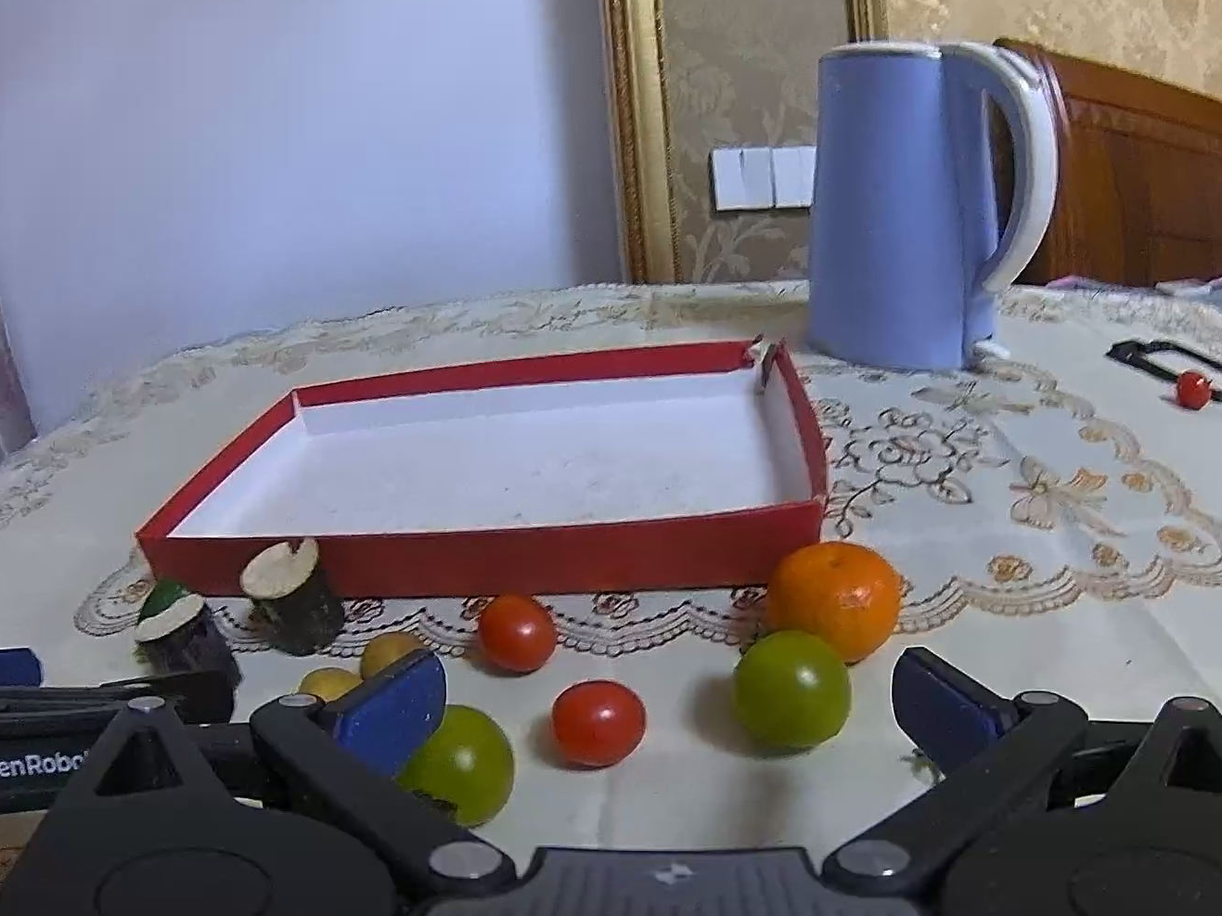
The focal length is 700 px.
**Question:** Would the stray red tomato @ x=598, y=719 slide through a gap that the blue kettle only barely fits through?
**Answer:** Yes.

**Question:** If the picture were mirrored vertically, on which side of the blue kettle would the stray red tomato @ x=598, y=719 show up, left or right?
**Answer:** Left.

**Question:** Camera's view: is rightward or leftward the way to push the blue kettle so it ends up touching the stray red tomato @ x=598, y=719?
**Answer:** Leftward.

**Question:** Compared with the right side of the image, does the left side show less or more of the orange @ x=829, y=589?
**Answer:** Less.

